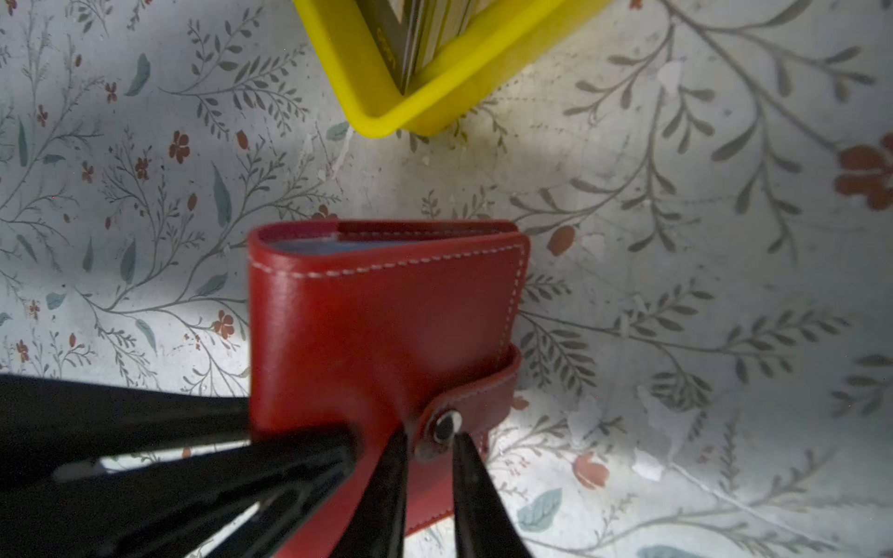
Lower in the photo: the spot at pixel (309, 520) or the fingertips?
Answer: The spot at pixel (309, 520)
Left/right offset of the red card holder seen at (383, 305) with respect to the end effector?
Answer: Left: 0.4 inches
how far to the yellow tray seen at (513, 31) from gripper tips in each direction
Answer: Right: 0.7 inches / up: 4.0 inches / forward: 1.1 inches
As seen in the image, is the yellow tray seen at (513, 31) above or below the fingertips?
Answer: Above
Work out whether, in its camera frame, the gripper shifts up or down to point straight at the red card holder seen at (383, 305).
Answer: Up
